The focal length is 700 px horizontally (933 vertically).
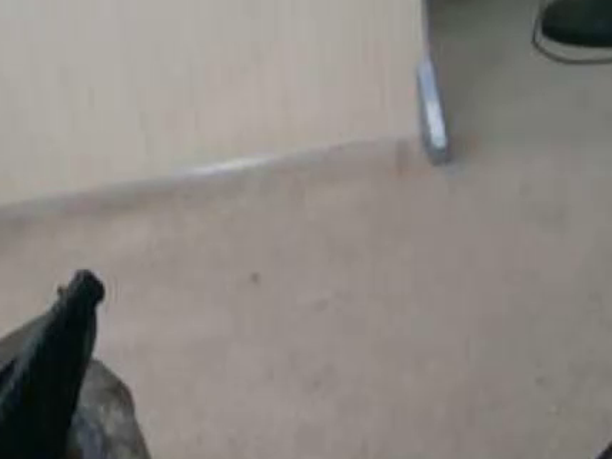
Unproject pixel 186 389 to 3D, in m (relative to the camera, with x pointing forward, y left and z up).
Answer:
(0.854, 0.145, -0.148)

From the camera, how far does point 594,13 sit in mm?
1660

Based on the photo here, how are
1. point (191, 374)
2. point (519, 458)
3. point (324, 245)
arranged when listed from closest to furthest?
1. point (519, 458)
2. point (191, 374)
3. point (324, 245)

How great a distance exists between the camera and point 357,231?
1.092 meters

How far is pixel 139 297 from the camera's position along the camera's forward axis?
1.053 m

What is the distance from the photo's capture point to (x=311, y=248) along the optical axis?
1.067m

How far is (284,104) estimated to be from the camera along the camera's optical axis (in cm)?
134.2

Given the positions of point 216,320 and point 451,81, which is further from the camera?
point 451,81

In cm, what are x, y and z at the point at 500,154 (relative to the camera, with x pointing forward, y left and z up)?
(122.8, -34.4, 9.8)

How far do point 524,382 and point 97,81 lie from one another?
0.930m

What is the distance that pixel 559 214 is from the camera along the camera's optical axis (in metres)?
1.025

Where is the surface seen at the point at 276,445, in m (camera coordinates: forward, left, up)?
(0.741, 0.031, -0.175)

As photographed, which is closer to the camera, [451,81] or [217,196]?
[217,196]

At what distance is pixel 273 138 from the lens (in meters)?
1.360

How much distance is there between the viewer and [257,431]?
30.25 inches

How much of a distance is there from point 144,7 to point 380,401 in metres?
0.790

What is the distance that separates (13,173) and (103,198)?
0.185 m

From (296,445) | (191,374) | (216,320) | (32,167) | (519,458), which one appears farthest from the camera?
(32,167)

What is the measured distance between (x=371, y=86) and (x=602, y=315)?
2.062 ft

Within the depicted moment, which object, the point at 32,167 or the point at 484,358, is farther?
the point at 32,167

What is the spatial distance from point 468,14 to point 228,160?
36.66 inches

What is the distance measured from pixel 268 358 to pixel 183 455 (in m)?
0.154

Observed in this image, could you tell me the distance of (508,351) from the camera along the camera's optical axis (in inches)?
31.14
